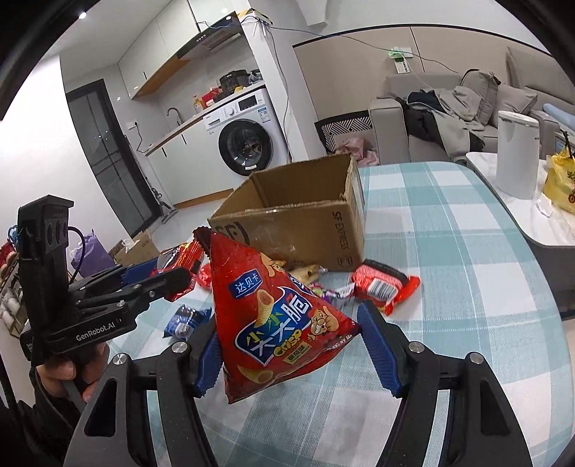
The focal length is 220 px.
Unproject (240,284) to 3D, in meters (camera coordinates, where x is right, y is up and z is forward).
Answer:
(-0.019, -0.020, 0.087)

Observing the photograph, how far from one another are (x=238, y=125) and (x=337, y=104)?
95.4cm

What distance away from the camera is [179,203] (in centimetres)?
274.4

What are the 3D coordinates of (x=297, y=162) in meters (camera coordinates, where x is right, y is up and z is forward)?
(0.018, 0.131, 0.395)

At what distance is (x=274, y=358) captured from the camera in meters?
0.086

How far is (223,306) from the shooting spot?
0.083m

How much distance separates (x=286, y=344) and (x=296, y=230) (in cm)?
19.8

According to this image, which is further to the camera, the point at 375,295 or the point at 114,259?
the point at 114,259

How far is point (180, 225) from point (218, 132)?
113.5 centimetres

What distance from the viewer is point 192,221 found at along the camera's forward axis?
225.1 cm

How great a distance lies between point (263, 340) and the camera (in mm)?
85

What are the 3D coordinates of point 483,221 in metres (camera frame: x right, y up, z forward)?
(0.328, 0.028, 0.264)

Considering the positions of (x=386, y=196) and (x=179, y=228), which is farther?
(x=179, y=228)

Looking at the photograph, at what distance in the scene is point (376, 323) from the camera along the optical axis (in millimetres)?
86

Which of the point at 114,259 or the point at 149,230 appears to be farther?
the point at 149,230

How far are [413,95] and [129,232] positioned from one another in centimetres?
328.2

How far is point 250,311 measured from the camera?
0.086 metres

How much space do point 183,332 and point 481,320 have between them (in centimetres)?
37.7

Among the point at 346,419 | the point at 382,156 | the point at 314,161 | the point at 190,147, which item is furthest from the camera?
the point at 190,147

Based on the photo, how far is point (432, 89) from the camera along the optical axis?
3.883 feet

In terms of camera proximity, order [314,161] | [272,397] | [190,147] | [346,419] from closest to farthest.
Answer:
[346,419] → [272,397] → [314,161] → [190,147]

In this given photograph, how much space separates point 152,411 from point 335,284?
1.053 ft

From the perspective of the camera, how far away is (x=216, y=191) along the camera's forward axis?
238.0 centimetres
